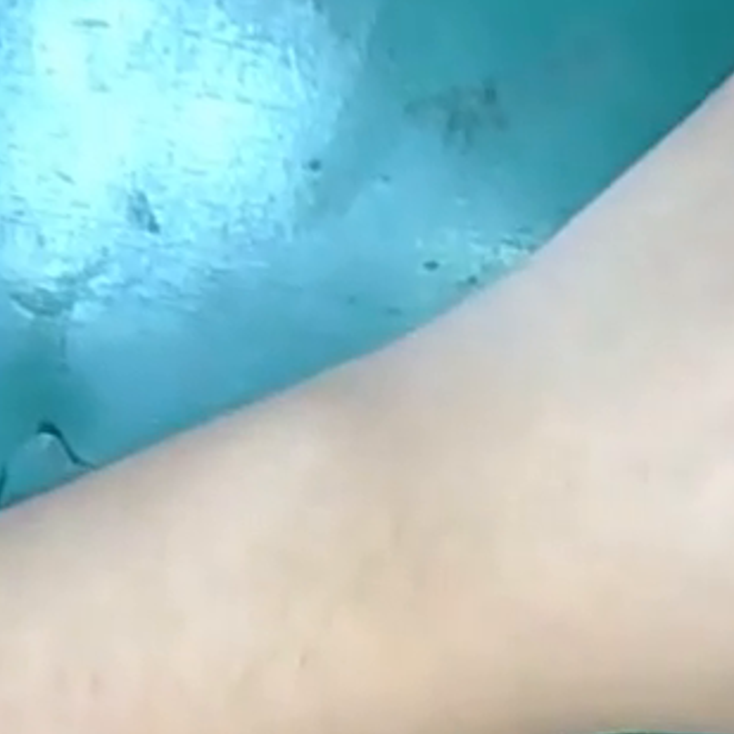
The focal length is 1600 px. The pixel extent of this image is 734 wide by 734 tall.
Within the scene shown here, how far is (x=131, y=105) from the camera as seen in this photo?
0.269 meters

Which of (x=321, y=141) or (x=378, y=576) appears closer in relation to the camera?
(x=378, y=576)

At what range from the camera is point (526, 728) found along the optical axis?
0.684 feet

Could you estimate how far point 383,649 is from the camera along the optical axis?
0.201 metres

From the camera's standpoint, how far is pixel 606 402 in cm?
19.5

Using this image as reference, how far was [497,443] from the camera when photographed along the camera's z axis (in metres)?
0.200

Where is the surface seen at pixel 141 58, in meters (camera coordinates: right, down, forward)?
(-0.037, -0.051, 0.269)

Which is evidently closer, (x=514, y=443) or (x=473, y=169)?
(x=514, y=443)

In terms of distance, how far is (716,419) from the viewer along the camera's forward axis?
184mm

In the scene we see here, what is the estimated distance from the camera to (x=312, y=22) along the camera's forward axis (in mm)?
261

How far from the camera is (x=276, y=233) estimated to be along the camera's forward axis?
263 mm

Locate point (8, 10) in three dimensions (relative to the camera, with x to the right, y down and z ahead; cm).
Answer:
(-6.0, -6.0, 27.5)

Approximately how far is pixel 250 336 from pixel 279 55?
4.6cm

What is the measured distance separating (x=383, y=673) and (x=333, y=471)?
0.086ft

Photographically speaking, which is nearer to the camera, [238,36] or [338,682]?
[338,682]

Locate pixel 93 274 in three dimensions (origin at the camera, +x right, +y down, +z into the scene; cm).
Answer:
(-4.5, -1.5, 27.1)

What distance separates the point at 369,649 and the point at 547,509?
29 millimetres

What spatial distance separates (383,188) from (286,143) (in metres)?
0.018

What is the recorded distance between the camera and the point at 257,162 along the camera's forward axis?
0.264m

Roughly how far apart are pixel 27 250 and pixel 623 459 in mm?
124

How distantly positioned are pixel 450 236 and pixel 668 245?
2.53 inches
